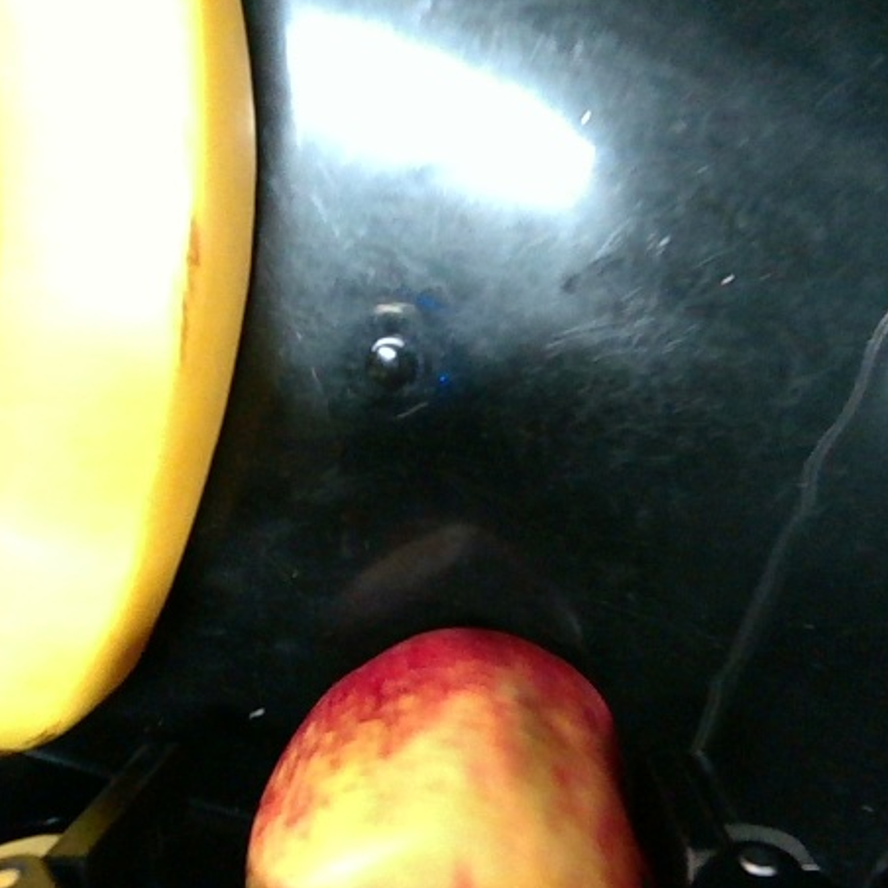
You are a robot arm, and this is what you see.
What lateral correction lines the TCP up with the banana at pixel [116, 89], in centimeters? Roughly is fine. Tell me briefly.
About 4 cm left, I think.
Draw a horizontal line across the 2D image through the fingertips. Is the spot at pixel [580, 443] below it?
No.
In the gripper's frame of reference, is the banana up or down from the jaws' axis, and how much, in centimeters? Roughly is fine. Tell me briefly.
About 12 cm up.
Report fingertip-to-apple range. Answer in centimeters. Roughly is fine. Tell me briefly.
approx 6 cm
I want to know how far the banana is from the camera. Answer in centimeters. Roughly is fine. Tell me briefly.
10 cm from the camera.
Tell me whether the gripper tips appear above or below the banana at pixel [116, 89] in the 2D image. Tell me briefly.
In the 2D image, the gripper tips are below the banana at pixel [116, 89].
